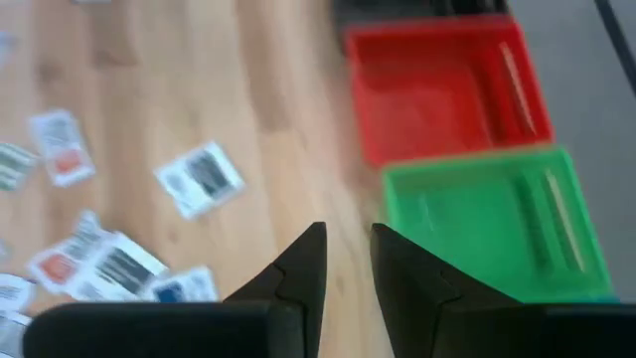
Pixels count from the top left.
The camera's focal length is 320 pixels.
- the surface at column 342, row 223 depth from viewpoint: 27.8 cm
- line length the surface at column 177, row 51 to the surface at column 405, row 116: 21.9 cm
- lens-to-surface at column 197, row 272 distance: 25.6 cm
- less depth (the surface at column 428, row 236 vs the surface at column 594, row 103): the surface at column 428, row 236
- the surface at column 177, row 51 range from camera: 29.3 cm
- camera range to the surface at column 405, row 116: 30.2 cm
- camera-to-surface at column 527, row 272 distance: 27.9 cm
